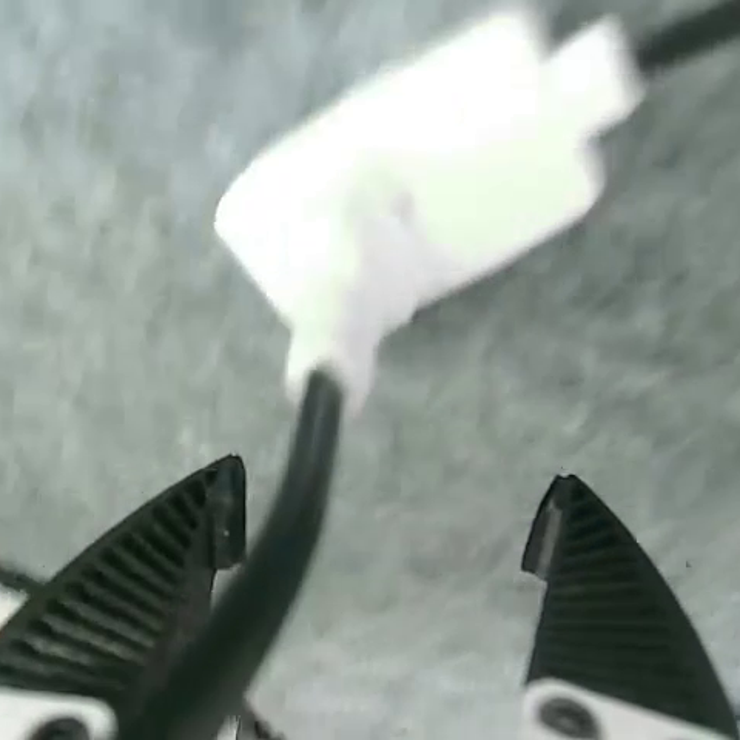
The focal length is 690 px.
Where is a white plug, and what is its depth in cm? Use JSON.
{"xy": [457, 161], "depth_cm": 10.8}
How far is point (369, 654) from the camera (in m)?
0.204
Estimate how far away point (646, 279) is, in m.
0.121
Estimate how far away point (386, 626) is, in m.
0.194
